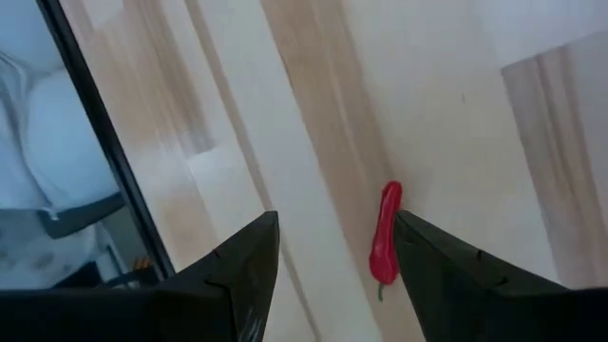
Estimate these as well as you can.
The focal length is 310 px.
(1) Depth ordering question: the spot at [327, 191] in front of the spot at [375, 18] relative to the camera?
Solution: nope
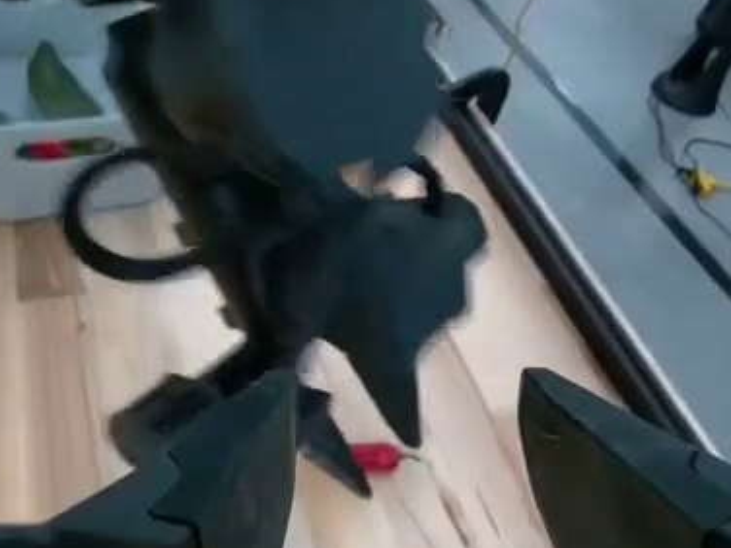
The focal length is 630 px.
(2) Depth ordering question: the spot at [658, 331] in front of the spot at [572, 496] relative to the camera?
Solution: nope
